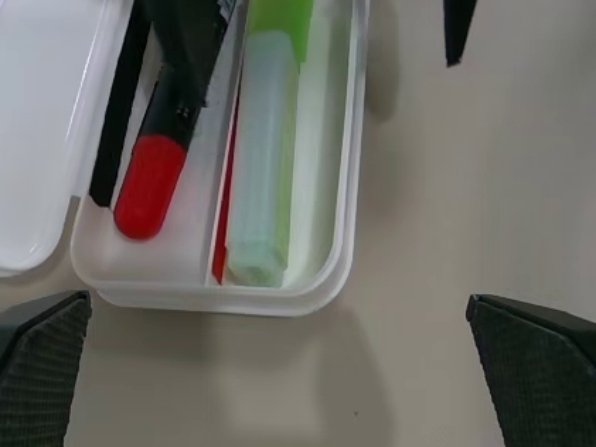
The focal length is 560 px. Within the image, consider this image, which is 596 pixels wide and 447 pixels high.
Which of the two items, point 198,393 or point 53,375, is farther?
point 198,393

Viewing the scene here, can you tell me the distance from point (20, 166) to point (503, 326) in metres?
0.13

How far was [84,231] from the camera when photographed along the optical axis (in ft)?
0.53

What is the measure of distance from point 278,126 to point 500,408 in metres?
0.10

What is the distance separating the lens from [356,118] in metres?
0.17

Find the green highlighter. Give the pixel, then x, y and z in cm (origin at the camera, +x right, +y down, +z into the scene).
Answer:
[262,167], at (-1.0, -1.5, 15.5)

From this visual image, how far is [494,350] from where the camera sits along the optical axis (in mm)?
95

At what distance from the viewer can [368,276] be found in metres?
0.16

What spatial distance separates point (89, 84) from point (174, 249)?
0.06 m

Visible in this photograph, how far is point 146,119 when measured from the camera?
6.55 inches

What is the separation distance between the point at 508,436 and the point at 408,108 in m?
0.11

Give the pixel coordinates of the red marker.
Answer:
(163,139)

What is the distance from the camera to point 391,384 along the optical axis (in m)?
0.14

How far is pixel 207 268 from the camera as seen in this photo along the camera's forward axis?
157mm

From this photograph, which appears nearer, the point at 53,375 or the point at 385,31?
the point at 53,375

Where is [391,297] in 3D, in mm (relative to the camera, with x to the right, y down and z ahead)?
(25, 21, 154)

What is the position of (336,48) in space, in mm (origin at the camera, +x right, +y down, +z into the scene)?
(12, -56, 184)

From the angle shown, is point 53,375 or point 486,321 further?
point 486,321

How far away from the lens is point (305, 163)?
0.552ft
